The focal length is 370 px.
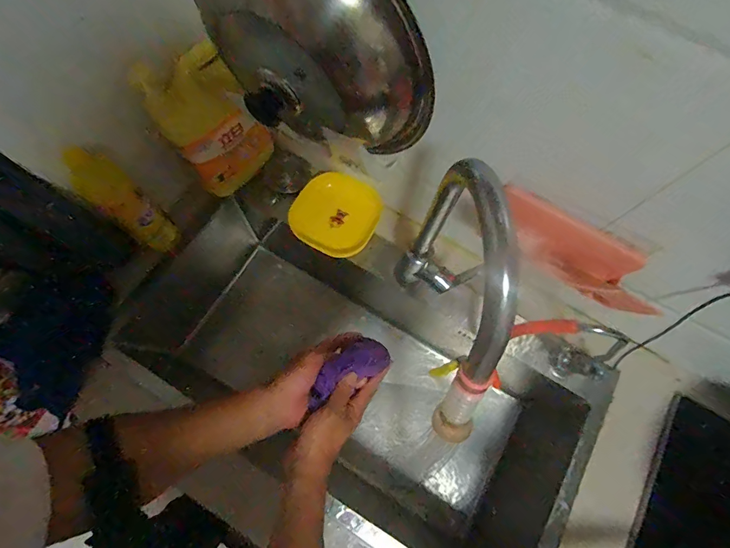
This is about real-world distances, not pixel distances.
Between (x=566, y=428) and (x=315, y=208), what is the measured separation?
541 millimetres

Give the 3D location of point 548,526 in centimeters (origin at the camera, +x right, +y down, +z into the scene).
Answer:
(26.1, 35.9, 53.2)

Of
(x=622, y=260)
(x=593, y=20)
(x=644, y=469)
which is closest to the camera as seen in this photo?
(x=593, y=20)

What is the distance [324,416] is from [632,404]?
52.8cm

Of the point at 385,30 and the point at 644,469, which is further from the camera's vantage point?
the point at 644,469

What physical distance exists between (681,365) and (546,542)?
359 mm

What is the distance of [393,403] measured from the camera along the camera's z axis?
2.507 ft

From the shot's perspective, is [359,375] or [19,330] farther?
[19,330]

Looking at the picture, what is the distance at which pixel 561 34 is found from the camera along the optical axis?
39.1cm

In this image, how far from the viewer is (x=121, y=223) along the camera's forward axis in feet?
2.142

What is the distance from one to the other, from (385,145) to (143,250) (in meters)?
0.492

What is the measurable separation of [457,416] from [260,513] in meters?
0.265

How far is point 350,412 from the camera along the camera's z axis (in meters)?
0.428

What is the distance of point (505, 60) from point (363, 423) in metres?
0.661

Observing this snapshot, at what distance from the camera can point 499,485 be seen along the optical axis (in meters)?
0.615

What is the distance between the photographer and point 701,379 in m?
0.589

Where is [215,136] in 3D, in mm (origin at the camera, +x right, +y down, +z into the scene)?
(-225, -206, 560)

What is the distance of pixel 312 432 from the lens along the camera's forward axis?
1.338 feet

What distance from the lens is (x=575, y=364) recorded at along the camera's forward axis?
58.1 centimetres

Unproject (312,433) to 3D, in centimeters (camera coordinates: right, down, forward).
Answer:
(-5.7, 17.4, 40.7)

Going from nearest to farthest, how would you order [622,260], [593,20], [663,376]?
[593,20], [622,260], [663,376]

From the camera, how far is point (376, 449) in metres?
0.737

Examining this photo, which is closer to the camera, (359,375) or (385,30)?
(385,30)
